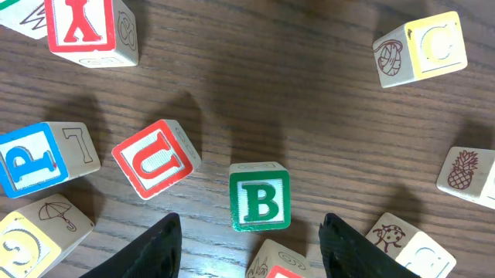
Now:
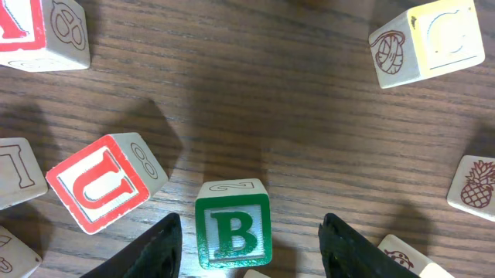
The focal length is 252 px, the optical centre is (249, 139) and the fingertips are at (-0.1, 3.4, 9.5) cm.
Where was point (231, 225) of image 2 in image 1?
[258, 196]
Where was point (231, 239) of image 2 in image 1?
[258, 207]
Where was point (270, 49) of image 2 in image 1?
[289, 53]
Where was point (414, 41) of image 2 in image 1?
[409, 49]
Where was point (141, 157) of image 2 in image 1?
[183, 140]
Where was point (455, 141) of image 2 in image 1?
[445, 134]
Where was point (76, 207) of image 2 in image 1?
[134, 177]
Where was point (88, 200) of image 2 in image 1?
[144, 172]
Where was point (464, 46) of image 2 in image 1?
[450, 54]
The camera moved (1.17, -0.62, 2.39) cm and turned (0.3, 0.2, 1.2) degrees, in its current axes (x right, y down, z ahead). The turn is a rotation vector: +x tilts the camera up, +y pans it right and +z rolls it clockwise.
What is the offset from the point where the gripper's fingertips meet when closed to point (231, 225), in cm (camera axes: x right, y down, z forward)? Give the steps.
Same point in image 1: (258, 196)
Lens distortion: small
Without the rotation = (258, 196) rotated by (-0.3, -0.2, -1.2) degrees = (258, 197)
Parallax in y = 197 − 225 = -28 px
Pixels from centre = 197 − 139 = 58 px
Depth = (focal length × move down − pixels from centre × move ahead) ÷ parallax = (252 × (-0.62) − 58 × 2.39) ÷ (-28) = (-156.24 − 138.62) ÷ (-28) = -294.86 ÷ (-28) = 10.5 cm
Right of the camera = (x − centre x) × depth ÷ focal length = (231 − 249) × 10.5 ÷ 252 = -0.8 cm
Down from the camera = (y − centre y) × depth ÷ focal length = (225 − 139) × 10.5 ÷ 252 = 3.6 cm
Offset = (right, down, depth) − fingertips = (-0.8, 3.6, 10.5) − (-0.1, 3.4, 9.5) = (-0.7, 0.2, 1.0) cm
Is that point where the fingertips would close? maybe
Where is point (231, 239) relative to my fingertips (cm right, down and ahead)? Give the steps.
Same point in image 1: (258, 207)
Lens distortion: small
Without the rotation = (258, 207) rotated by (-0.3, -0.2, -1.2) degrees = (259, 208)
Parallax in y = 208 − 239 = -31 px
Pixels from centre = 208 − 139 = 69 px
Depth = (focal length × move down − pixels from centre × move ahead) ÷ parallax = (252 × (-0.62) − 69 × 2.39) ÷ (-31) = (-156.24 − 164.91) ÷ (-31) = -321.15 ÷ (-31) = 10.4 cm
Right of the camera = (x − centre x) × depth ÷ focal length = (231 − 249) × 10.4 ÷ 252 = -0.7 cm
Down from the camera = (y − centre y) × depth ÷ focal length = (239 − 139) × 10.4 ÷ 252 = 4.1 cm
Offset = (right, down, depth) − fingertips = (-0.7, 4.1, 10.4) − (-0.1, 3.4, 9.5) = (-0.6, 0.7, 0.9) cm
Is that point where the fingertips would close? maybe
